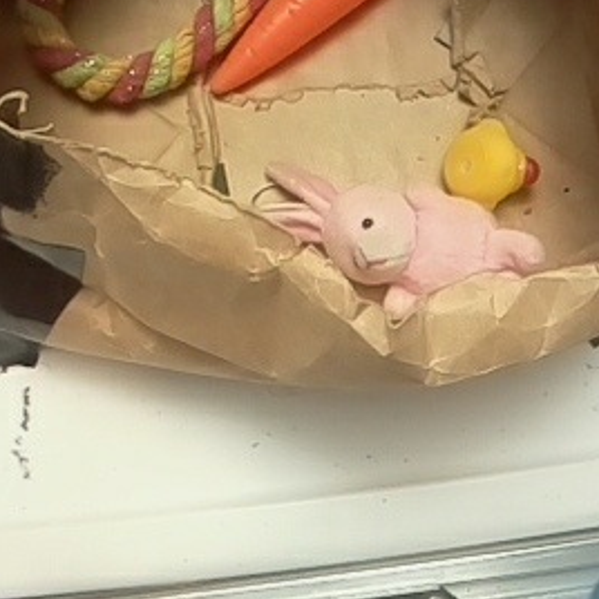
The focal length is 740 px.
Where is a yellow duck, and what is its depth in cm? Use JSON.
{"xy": [483, 168], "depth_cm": 27.9}
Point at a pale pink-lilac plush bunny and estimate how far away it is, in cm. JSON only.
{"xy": [419, 240], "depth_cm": 27.7}
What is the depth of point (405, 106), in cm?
30.4
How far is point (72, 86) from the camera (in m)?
0.292
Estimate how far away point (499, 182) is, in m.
0.279
